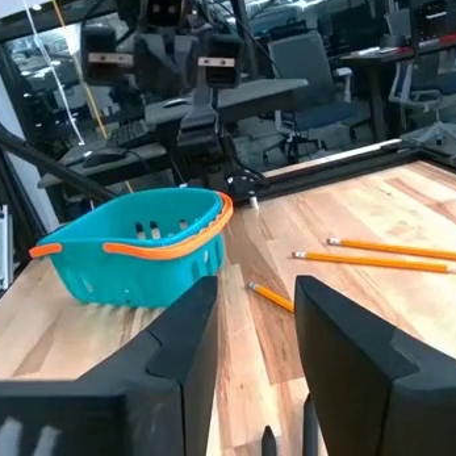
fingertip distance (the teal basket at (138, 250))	34.3 centimetres
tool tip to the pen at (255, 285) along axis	34.3 centimetres
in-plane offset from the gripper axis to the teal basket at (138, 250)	left 9.3 centimetres / down 12.7 centimetres
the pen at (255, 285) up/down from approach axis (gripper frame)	down 19.0 centimetres
